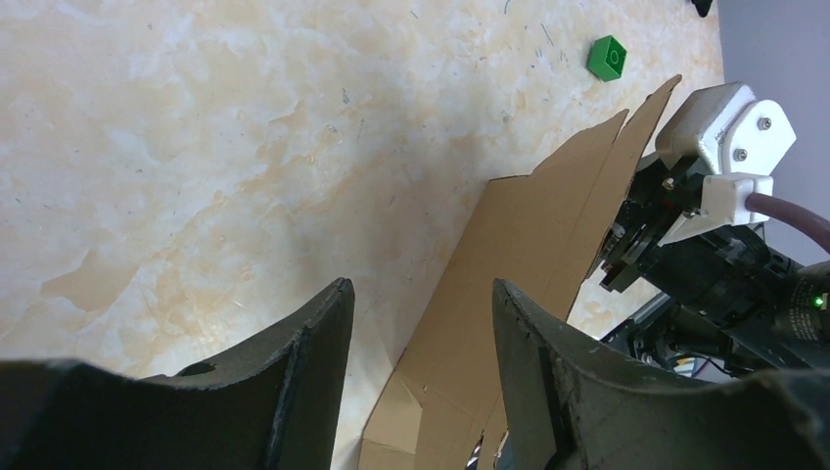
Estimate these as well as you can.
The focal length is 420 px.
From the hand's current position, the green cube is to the right.
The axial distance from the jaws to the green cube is 331 mm.
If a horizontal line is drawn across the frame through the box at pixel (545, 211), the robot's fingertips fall below it.
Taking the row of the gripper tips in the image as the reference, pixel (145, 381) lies below it.
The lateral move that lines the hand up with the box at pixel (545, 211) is 72 mm right.
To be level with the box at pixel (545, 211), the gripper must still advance 89 mm.
